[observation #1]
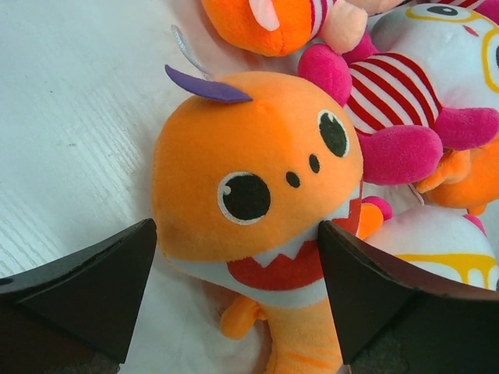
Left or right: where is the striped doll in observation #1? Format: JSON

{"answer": "right"}

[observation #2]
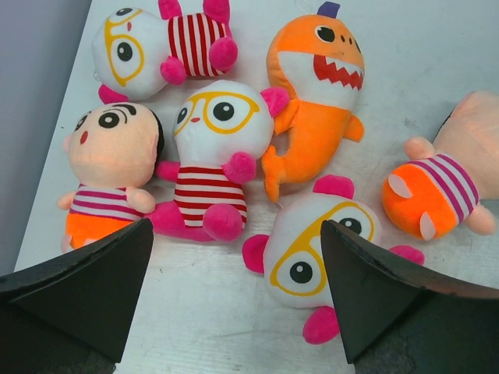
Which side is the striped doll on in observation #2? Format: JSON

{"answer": "left"}

